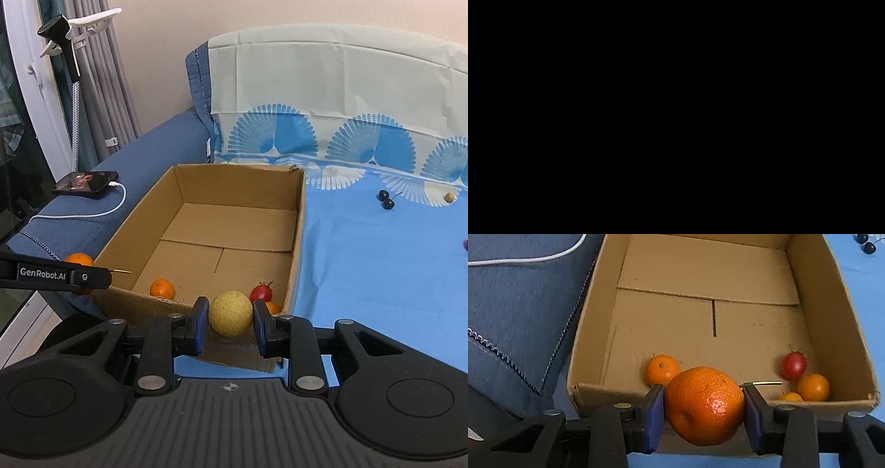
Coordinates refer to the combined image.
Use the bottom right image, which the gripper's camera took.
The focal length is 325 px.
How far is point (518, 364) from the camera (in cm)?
26.3
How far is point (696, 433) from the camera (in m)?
0.125
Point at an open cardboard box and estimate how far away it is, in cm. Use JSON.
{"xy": [823, 267], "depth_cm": 41.7}
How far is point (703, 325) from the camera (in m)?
0.427
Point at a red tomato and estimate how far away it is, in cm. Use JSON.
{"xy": [794, 365], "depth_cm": 37.4}
